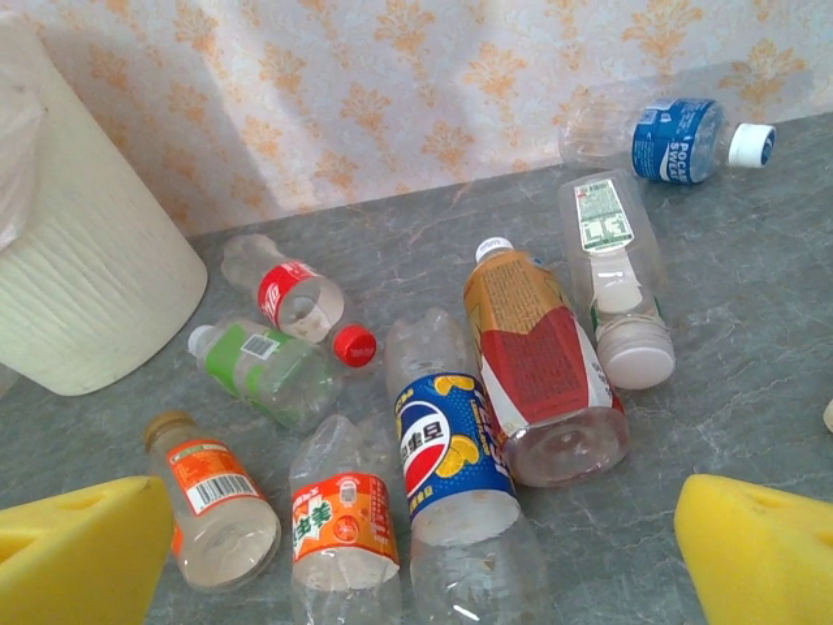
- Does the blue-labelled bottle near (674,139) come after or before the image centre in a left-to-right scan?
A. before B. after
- B. after
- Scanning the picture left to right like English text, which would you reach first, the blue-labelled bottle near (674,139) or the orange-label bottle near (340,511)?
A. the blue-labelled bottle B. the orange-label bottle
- B. the orange-label bottle
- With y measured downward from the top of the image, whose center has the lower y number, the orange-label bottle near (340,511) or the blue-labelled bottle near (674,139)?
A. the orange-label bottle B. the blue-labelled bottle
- B. the blue-labelled bottle
